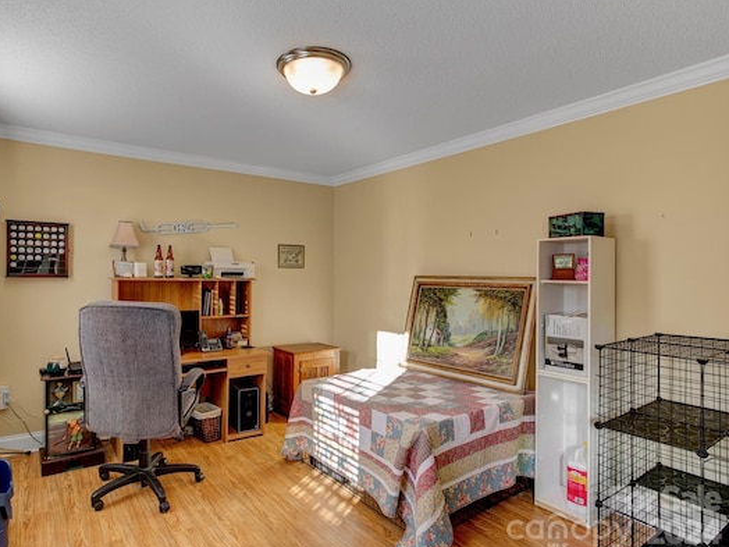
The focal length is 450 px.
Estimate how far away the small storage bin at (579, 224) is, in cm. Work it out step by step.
Edge pixels: (548, 225), (605, 223)
Real size ≈ 34.7 cm
Size in pixels = sqrt((605 - 548)^2 + (225 - 223)^2) = 57 px
Depth = focal length * real size / size in pixels = 450 * 34.7 / 57 = 273.9 cm
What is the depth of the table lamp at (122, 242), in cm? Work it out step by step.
Edge pixels: (124, 220), (124, 260)
Real size ≈ 34.3 cm
Size in pixels = 260 - 220 = 40 px
Depth = focal length * real size / size in pixels = 450 * 34.3 / 40 = 385.9 cm
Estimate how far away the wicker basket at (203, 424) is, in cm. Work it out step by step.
Edge pixels: (205, 401), (205, 442)
Real size ≈ 34.8 cm
Size in pixels = 442 - 401 = 41 px
Depth = focal length * real size / size in pixels = 450 * 34.8 / 41 = 382.0 cm
